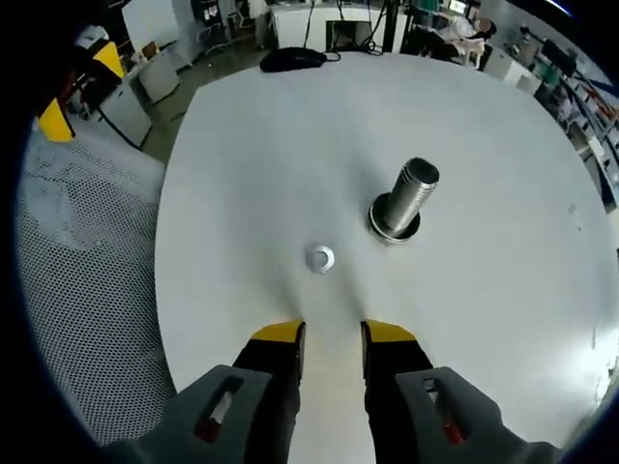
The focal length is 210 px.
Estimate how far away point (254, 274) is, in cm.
13.8
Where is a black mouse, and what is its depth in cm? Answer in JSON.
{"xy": [295, 58], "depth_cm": 23.8}
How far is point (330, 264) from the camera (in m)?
0.140
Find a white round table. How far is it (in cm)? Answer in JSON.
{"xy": [484, 319], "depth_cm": 11.6}
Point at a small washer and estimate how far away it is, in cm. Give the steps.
Pixel: (320, 258)
Edges: (321, 246), (321, 274)
Apparent span = 274 - 246 = 28 px
Physical span ≈ 2.0 cm
Distance = focal length · physical span / apparent span = 210 · 2.0 / 28 = 15.0 cm
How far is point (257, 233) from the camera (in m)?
0.150
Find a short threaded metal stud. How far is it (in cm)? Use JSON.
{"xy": [406, 198], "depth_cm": 9.9}
